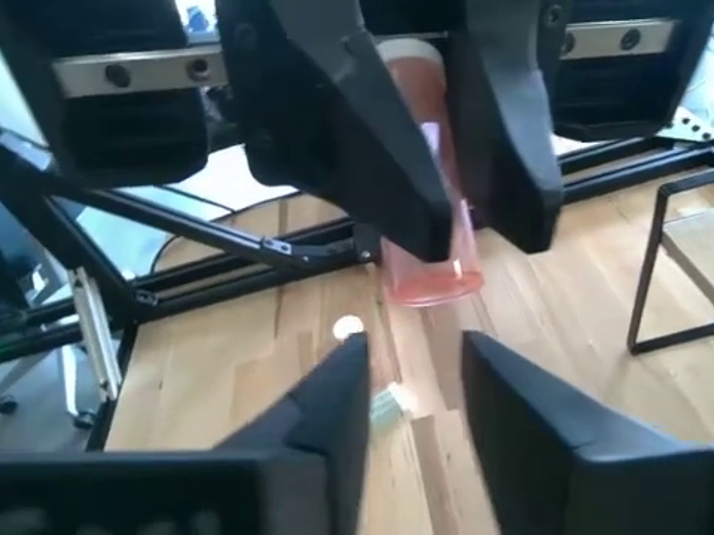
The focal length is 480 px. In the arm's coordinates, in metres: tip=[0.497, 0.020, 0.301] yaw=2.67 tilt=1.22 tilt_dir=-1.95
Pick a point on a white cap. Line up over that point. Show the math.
White cap: at (394, 49)
Going straight down, the gripper lands at: (424, 349)
Gap right in the picture ≈ 0.006 m, ignoring height (the point only appears left of the landing spot because of the viewpoint)
Gap up in the picture ≈ 0.055 m
Picture right, in the arm's axes = (cos(yaw), sin(yaw)) = (cos(2.67), sin(2.67)) = (-0.891, 0.454)
Picture up, in the arm's axes = (-sin(yaw), cos(yaw)) = (-0.454, -0.891)
Move = gap right × picture right + gap up × picture up = 0.006 × (-0.891, 0.454) + 0.055 × (-0.454, -0.891) = (-0.030, -0.046) m
Target = tip + move = (0.497, 0.020) + (-0.030, -0.046) = (0.467, -0.026) m
Length of the move = √((-0.030)² + (-0.046)²) = 0.055 m
Lined up to begin with (within 0.02 m)? 0.055 ≥ 0.02, so no
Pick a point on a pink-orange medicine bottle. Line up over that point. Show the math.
Pink-orange medicine bottle: at (421, 83)
Going straight down, the gripper lands at: (424, 349)
Gap right in the picture ≈ 0.010 m
Gap up in the picture ≈ 0.051 m
Picture right, in the arm's axes = (cos(yaw), sin(yaw)) = (cos(2.67), sin(2.67)) = (-0.891, 0.454)
Picture up, in the arm's axes = (-sin(yaw), cos(yaw)) = (-0.454, -0.891)
Move = gap right × picture right + gap up × picture up = 0.010 × (-0.891, 0.454) + 0.051 × (-0.454, -0.891) = (-0.032, -0.041) m
Target = tip + move = (0.497, 0.020) + (-0.032, -0.041) = (0.465, -0.021) m
Length of the move = √((-0.032)² + (-0.041)²) = 0.052 m
Lined up to begin with (within 0.02 m)? 0.052 ≥ 0.02, so no
